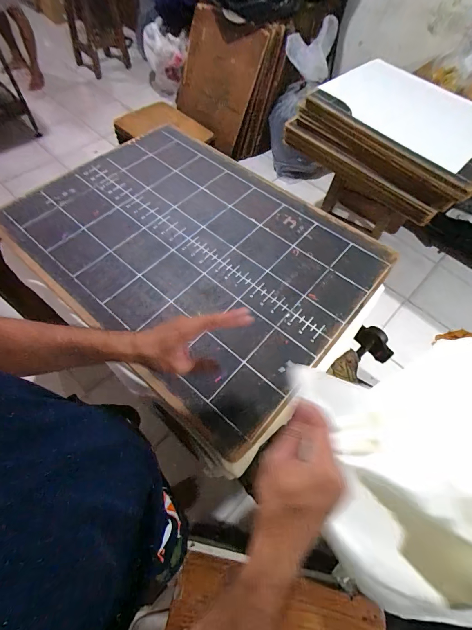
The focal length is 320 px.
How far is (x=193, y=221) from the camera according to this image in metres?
0.78

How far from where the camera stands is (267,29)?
184.9 cm

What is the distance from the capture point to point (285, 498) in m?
0.29

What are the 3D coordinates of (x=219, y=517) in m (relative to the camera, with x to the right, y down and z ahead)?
(-0.068, 0.819, 1.286)

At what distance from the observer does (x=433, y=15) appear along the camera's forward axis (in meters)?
1.97

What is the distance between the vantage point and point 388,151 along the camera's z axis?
4.202 feet

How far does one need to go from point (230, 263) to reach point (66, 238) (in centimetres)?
38.7

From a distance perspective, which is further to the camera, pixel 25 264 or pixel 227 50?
pixel 227 50

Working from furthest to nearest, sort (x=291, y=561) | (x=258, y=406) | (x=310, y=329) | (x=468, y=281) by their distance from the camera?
(x=468, y=281) > (x=310, y=329) > (x=258, y=406) > (x=291, y=561)

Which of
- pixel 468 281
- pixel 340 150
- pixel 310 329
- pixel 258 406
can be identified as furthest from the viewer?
pixel 468 281

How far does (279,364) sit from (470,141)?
1.66 meters

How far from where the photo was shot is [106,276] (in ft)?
2.27

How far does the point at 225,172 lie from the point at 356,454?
761mm

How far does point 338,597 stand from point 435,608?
299 millimetres

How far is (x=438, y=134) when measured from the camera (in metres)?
1.59

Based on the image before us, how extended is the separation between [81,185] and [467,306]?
7.460ft

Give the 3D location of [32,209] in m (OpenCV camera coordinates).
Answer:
(-0.493, -0.255, 0.751)

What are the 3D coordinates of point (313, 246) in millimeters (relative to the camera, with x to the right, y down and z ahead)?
(182, -162, 755)

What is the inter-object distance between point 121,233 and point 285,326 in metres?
0.44

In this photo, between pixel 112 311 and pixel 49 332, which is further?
pixel 112 311

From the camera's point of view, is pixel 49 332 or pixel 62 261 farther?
pixel 62 261

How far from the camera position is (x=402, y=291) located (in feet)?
7.21

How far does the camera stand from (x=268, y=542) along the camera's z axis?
11.18 inches
